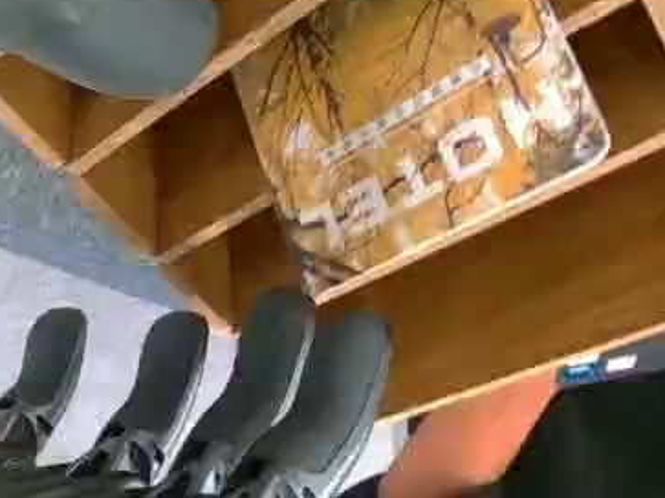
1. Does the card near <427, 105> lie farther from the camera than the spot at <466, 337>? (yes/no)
No
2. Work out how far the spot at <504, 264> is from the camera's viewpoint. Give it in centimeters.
17.1 centimeters
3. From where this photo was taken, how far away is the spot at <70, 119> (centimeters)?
14.4 centimeters
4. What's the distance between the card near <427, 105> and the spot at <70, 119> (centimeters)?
6.5 centimeters
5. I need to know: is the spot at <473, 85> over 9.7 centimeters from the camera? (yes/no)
Yes
